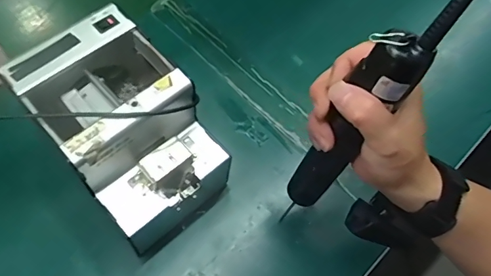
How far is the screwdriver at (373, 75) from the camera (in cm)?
35.9
